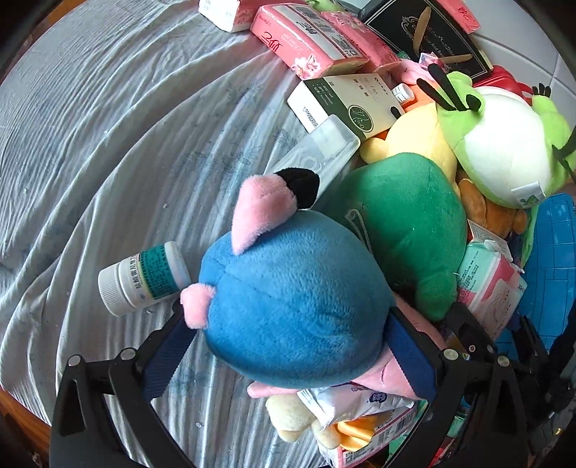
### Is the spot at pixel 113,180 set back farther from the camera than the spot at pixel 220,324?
yep

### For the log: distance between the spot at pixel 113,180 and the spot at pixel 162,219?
~48 mm

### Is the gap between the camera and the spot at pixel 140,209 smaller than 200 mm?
yep

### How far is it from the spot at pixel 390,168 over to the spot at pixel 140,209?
~179 mm

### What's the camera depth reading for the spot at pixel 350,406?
~119 mm

